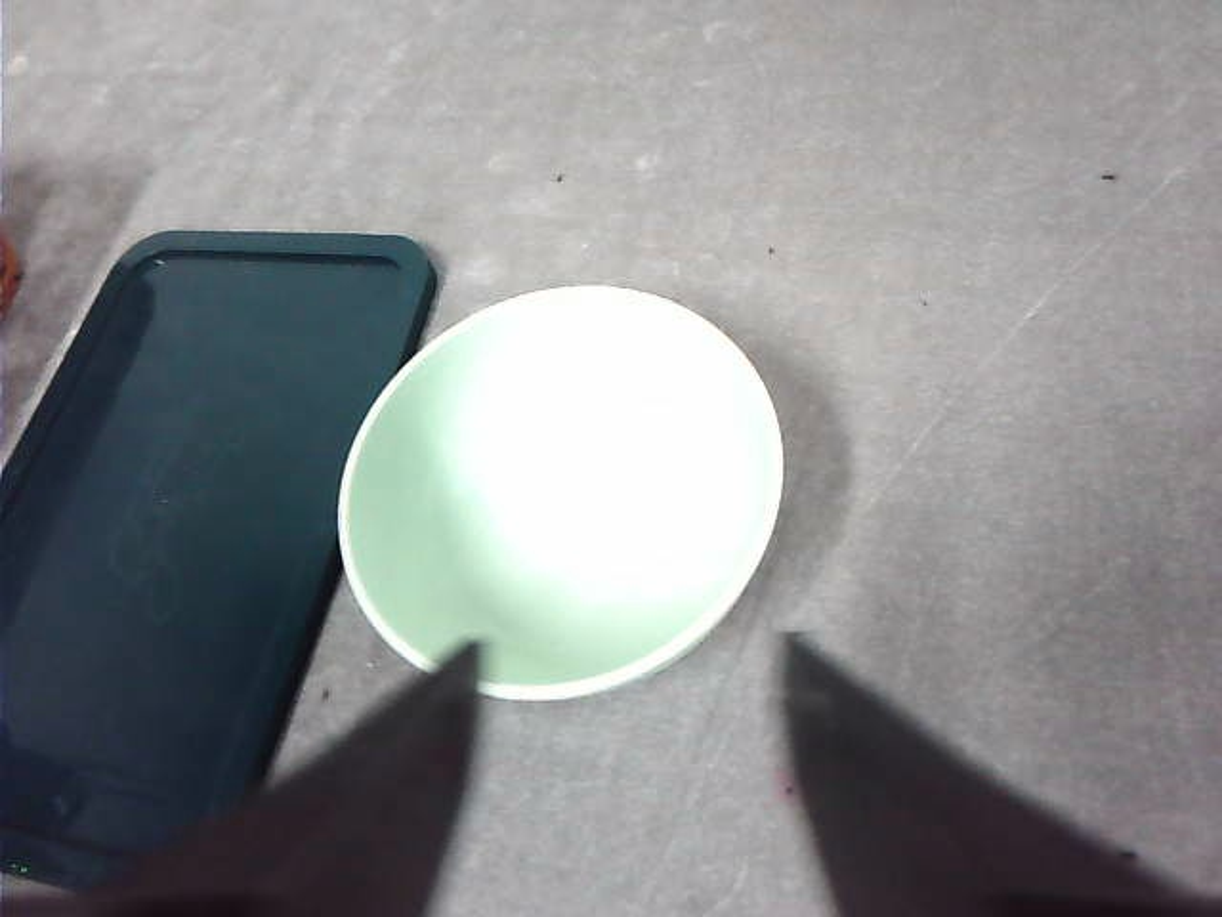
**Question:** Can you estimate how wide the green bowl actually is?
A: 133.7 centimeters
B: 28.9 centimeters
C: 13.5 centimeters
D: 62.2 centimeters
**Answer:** C

